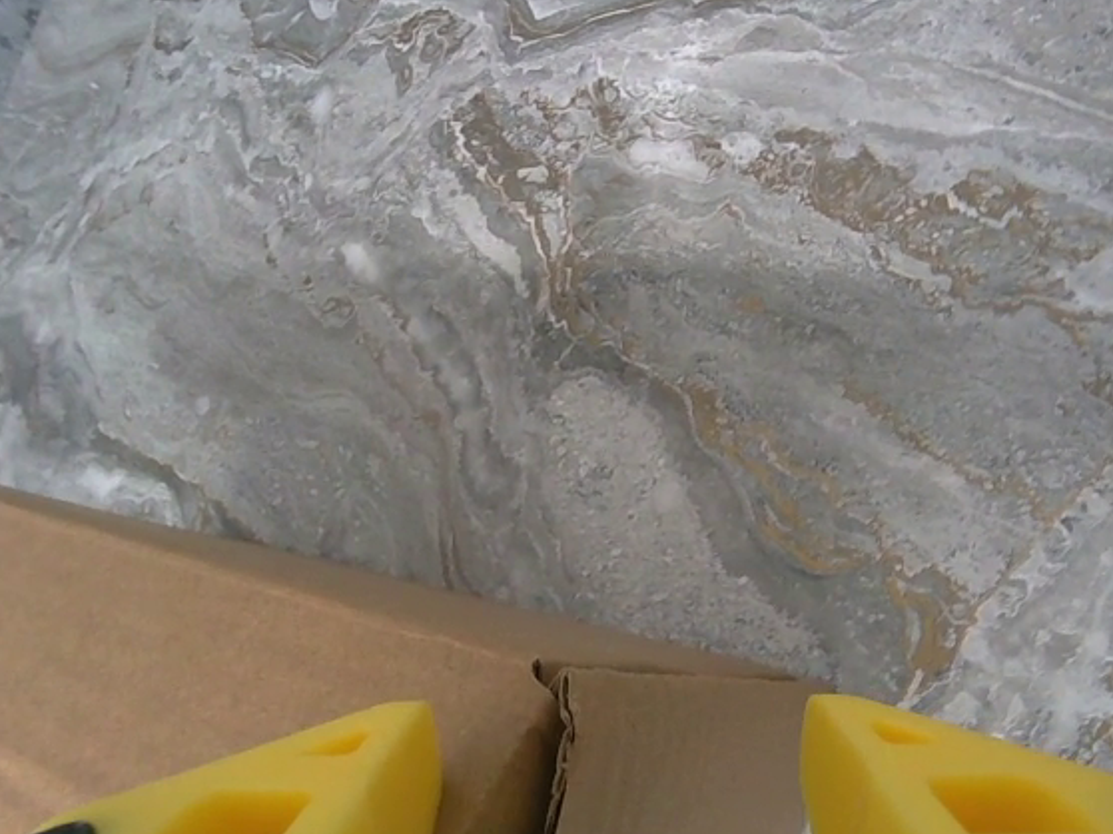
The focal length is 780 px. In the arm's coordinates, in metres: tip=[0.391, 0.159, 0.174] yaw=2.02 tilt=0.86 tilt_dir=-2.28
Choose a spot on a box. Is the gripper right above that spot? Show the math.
Box: at (621, 789)
Where the gripper would land: (774, 720)
Offset right in the picture ≈ -0.010 m
Offset up in the picture ≈ -0.007 m
Picture right, in the arm's axes = (cos(yaw), sin(yaw)) = (cos(2.02), sin(2.02)) = (-0.434, 0.901)
Picture up, in the arm's axes = (-sin(yaw), cos(yaw)) = (-0.901, -0.434)
Move = offset right · picture right + offset up · picture up = -0.010 · (-0.434, 0.901) + (-0.007) · (-0.901, -0.434) = (0.011, -0.006) m
Goal = tip + move = (0.391, 0.159) + (0.011, -0.006) = (0.402, 0.153) m
Distance to move = √(0.011² + (-0.006)²) = 0.013 m
Lined up (within 0.02 m)? 0.013 < 0.02, so yes
